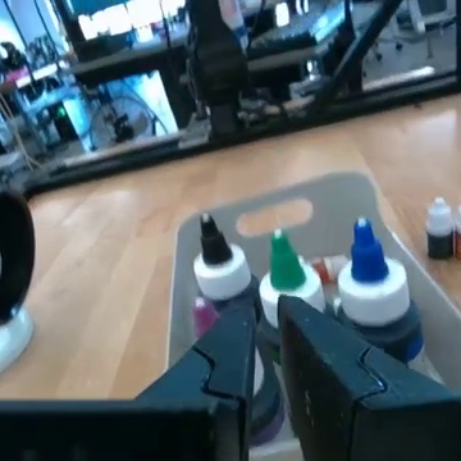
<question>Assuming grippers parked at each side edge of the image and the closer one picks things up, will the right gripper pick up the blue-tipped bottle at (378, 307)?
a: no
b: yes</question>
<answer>b</answer>
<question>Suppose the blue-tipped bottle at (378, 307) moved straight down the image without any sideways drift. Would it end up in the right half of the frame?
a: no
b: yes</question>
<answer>b</answer>
